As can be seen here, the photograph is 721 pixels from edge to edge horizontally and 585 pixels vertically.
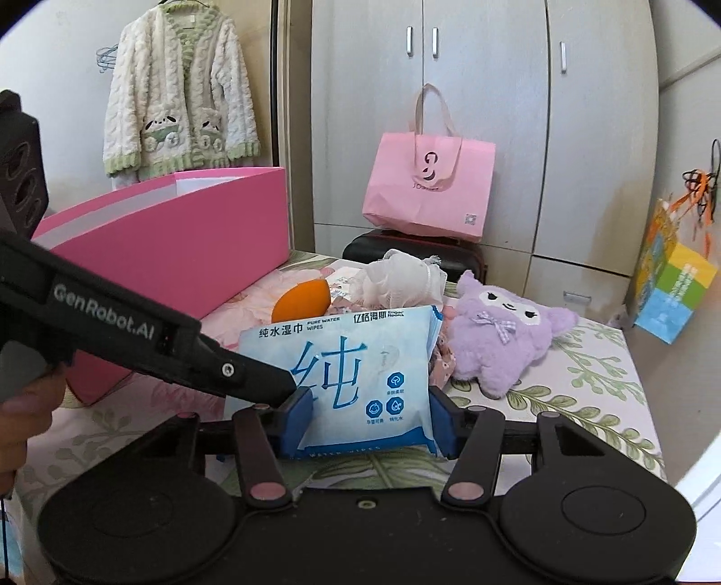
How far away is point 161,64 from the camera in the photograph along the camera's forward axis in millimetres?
660

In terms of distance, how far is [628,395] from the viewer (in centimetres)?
19.6

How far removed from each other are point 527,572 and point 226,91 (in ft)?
4.205

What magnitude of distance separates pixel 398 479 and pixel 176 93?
1.145 metres

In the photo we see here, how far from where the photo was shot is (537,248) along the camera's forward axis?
0.860 metres

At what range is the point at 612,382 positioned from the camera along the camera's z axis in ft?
0.684

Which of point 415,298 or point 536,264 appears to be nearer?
point 415,298

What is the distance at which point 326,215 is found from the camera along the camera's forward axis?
3.444 ft

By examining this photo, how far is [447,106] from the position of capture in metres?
0.759

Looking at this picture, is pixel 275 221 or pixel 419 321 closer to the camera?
pixel 419 321

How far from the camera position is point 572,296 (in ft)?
2.884

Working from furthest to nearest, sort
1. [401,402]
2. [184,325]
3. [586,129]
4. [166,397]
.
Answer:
[586,129] → [166,397] → [401,402] → [184,325]

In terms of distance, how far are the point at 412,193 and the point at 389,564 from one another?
2.756 ft

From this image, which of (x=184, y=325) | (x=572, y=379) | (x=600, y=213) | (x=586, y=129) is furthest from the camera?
(x=600, y=213)

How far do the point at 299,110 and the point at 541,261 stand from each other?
985 millimetres

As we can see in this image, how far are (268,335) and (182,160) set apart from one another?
980 mm

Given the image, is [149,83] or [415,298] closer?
[415,298]

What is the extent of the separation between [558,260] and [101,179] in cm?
183.2

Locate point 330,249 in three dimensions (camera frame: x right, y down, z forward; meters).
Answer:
(-0.115, -0.234, 1.107)

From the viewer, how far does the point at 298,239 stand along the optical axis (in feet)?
4.258

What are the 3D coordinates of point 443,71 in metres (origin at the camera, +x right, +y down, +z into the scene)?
(0.210, -0.668, 0.710)

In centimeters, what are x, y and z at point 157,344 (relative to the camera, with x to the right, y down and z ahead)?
(-5.9, 0.7, 8.2)

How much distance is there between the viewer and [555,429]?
79 millimetres
